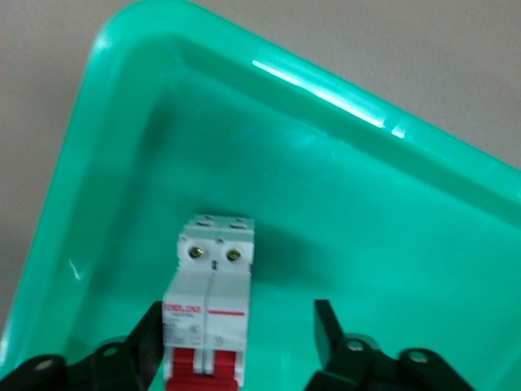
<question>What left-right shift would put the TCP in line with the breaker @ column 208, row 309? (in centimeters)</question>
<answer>left by 1.1 cm</answer>
